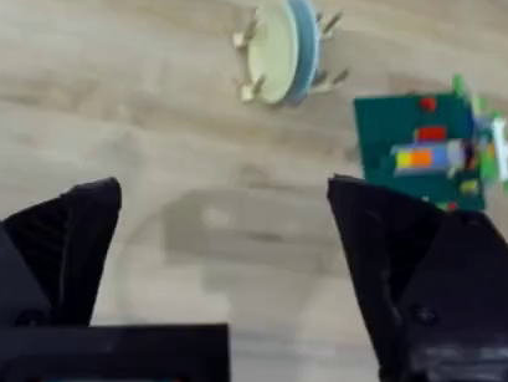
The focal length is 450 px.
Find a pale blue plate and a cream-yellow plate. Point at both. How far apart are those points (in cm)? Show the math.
Pale blue plate: pixel (299, 5), depth ≈ 47.3 cm
Cream-yellow plate: pixel (272, 49), depth ≈ 49.8 cm
Gap in the image plane ≈ 4.7 cm
Depth gap = 49.8 - 47.3 = 2.5 cm
Total distance = sqrt(gap in the image plane^2 + depth gap^2) = sqrt(4.7^2 + 2.5^2) = 5.3 cm
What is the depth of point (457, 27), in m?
0.620
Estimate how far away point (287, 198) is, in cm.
54.9
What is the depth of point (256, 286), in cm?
53.1
